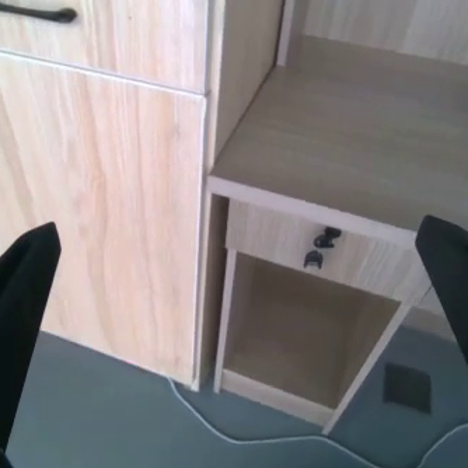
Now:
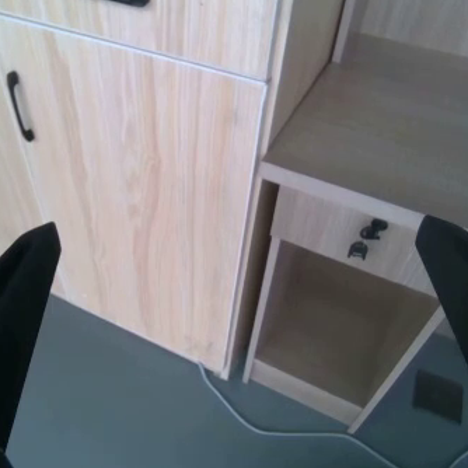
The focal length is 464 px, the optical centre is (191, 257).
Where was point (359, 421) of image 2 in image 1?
[332, 421]
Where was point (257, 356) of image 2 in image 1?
[225, 366]
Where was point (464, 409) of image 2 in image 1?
[433, 399]
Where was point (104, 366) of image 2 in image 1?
[70, 389]
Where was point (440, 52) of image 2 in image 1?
[383, 50]
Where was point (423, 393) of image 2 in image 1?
[392, 387]
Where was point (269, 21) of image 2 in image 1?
[201, 33]
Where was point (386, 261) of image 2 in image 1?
[342, 268]
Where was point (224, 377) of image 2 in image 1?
[195, 389]
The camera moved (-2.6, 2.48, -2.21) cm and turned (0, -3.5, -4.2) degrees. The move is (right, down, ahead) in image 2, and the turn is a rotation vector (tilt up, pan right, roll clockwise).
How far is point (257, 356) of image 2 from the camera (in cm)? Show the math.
In image 1: (225, 366)
Lens distortion: small
Without the rotation = (225, 366) rotated by (0, 3.5, 4.2) degrees = (245, 370)
Shift in y = 370 − 356 = 14 px
Pixels from centre = 370 − 257 = 113 px
Depth = (focal length × move down − pixels from centre × move ahead) / shift = (464 × 2.48 − 113 × (-2.21)) / 14 = (1150.72 − (-249.73)) / 14 = 1400.45 / 14 = 100.0 cm
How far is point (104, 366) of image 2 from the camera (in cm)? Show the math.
In image 1: (70, 389)
Lens distortion: small
Without the rotation = (70, 389) rotated by (0, 3.5, 4.2) degrees = (91, 379)
Shift in x = 91 − 104 = -13 px
Pixels from centre = 91 − 191 = -100 px
Depth = (focal length × move right − pixels from centre × move ahead) / shift = (464 × (-2.6) − (-100) × (-2.21)) / (-13) = (-1206.4 − 221) / (-13) = -1427.4 / (-13) = 109.8 cm
